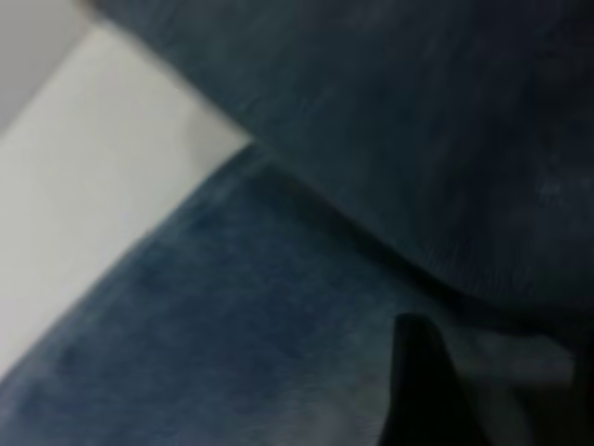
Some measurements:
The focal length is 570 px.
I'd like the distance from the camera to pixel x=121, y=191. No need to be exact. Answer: ~24 cm
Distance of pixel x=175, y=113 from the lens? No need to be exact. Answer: ~25 cm
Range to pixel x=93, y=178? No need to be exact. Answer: ~25 cm
